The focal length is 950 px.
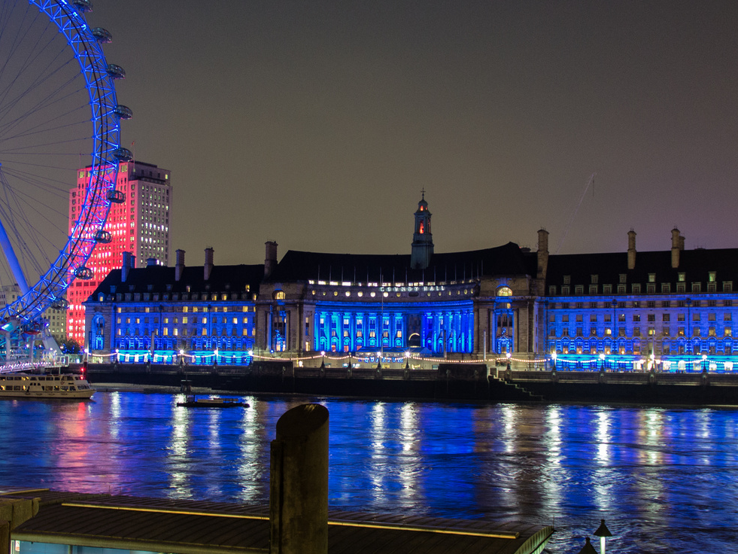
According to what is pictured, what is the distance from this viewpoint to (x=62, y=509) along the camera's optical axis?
20.8 m

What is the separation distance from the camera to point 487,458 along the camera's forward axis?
60272mm

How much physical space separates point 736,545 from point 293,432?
81.8 ft

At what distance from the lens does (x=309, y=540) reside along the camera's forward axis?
15150mm

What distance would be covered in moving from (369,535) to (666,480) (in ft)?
117

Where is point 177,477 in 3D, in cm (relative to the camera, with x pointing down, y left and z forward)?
(1062, 1012, 4973)

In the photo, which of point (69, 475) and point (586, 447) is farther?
point (586, 447)

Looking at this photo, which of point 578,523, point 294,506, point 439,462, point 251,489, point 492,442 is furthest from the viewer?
point 492,442

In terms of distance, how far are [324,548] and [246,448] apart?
50.6 meters

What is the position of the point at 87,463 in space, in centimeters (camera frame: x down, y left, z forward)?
(1096, 1655, 5515)

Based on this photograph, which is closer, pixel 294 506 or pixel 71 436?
pixel 294 506

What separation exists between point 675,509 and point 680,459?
1883 cm

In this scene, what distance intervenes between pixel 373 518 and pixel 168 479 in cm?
2955

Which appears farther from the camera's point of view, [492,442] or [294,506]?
[492,442]

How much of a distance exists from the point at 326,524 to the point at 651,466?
44.6 metres

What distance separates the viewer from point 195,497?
4245 centimetres

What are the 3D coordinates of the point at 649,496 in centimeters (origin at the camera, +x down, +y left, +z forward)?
(1050, -1341, 4553)

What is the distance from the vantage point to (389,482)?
161 ft

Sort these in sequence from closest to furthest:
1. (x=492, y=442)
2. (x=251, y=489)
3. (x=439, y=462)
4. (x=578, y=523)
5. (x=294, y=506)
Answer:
(x=294, y=506) → (x=578, y=523) → (x=251, y=489) → (x=439, y=462) → (x=492, y=442)

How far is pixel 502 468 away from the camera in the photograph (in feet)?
181

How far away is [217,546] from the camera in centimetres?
1804

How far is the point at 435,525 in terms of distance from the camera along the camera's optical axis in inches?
816

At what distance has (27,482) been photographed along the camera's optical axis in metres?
47.4
